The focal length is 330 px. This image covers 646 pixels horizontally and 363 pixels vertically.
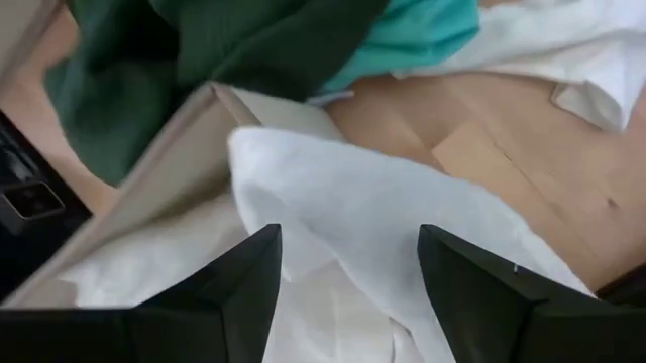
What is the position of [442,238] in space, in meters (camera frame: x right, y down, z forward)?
(0.033, 0.015, 0.089)

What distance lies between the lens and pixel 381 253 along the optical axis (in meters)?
0.120

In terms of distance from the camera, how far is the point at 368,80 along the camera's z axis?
30.0 centimetres

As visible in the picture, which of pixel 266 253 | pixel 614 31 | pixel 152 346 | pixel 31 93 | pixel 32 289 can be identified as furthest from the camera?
pixel 31 93

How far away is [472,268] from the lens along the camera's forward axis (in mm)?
74

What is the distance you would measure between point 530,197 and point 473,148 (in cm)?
6.5

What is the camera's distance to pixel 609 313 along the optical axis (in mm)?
44

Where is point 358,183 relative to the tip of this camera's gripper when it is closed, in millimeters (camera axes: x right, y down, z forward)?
(3, -19, 10)

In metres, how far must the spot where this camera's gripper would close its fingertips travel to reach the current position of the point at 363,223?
0.012

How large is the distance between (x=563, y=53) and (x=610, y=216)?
0.143 meters

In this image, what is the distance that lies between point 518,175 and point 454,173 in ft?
0.175

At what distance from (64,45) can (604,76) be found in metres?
0.521

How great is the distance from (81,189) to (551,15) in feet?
1.624

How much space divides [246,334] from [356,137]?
0.847 ft

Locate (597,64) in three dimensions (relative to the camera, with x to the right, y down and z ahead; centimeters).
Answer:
(22.2, -9.6, 26.1)

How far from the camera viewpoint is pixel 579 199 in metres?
0.281

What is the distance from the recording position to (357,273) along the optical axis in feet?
0.394

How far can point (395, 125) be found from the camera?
302 millimetres

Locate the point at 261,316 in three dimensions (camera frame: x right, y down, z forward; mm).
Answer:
(-14, 32, 78)

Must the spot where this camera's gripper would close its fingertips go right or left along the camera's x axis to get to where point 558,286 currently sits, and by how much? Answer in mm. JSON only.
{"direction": "right", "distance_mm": 36}

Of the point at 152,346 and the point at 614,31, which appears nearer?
the point at 152,346

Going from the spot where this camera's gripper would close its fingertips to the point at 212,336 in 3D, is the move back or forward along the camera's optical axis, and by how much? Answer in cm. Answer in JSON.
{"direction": "back", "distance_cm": 5.8}

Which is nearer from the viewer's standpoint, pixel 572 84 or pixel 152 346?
pixel 152 346

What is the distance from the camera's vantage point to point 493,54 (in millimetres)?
275

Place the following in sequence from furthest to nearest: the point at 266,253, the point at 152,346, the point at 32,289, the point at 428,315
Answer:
the point at 32,289 > the point at 428,315 > the point at 266,253 > the point at 152,346

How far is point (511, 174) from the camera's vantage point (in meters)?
0.289
